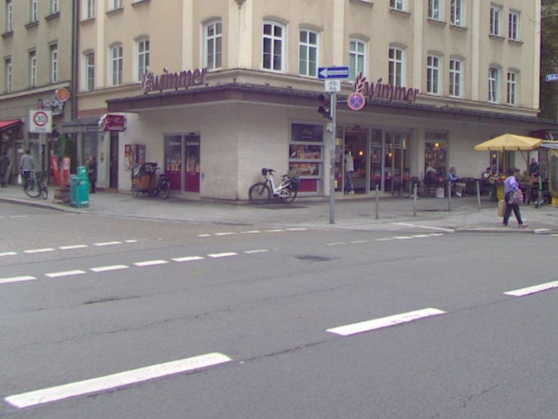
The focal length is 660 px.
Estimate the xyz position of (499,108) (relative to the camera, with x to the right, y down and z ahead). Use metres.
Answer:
(10.73, -4.77, 32.77)

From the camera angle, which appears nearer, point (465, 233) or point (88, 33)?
point (465, 233)

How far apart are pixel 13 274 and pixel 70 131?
2127cm

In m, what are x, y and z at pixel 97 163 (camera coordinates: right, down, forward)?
(-7.64, -1.85, 27.34)

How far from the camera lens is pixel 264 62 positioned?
27.1 meters

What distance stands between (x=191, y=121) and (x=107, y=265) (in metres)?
14.4

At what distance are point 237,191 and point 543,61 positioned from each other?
24806 mm

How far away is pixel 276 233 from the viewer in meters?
13.6

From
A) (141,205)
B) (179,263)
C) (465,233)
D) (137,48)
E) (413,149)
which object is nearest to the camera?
(179,263)

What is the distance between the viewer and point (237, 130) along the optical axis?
21.6 meters

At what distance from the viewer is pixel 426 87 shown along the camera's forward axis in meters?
28.6

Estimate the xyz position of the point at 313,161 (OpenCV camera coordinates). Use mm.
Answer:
(1263, -1723, 24343)

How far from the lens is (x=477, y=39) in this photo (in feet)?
102

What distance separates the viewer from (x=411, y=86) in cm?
2570

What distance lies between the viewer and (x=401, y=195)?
90.6 ft

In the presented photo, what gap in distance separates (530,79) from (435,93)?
877cm

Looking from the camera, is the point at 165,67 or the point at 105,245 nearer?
the point at 105,245

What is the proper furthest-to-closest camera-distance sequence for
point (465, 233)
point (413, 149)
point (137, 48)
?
point (413, 149) > point (137, 48) > point (465, 233)

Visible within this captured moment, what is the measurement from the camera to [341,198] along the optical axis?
24501 mm

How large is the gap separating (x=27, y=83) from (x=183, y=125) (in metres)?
14.7

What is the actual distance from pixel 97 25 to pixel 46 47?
5324 mm

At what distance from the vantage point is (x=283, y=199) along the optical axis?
2280cm

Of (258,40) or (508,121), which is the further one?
(508,121)
